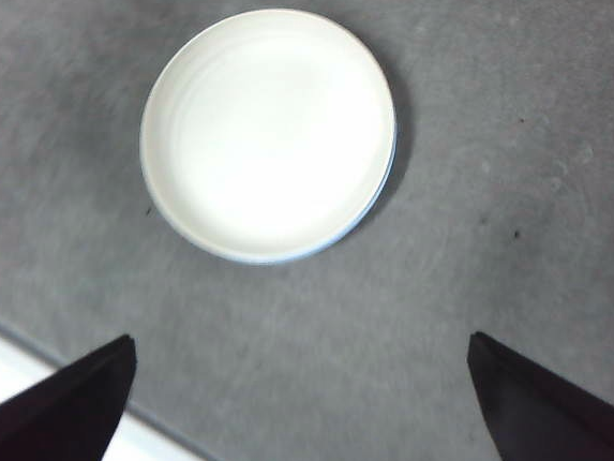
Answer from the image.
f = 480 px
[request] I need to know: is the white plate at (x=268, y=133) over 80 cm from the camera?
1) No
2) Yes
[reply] 1
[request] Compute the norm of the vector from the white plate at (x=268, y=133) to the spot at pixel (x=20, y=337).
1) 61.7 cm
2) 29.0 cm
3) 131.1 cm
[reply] 2
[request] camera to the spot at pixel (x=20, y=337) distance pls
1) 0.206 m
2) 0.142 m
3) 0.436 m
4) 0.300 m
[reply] 3
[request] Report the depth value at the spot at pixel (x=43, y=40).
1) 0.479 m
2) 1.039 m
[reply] 1
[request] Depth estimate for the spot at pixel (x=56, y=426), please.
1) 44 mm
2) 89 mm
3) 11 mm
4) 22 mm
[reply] 2
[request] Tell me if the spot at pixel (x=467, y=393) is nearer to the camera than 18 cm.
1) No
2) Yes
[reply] 1
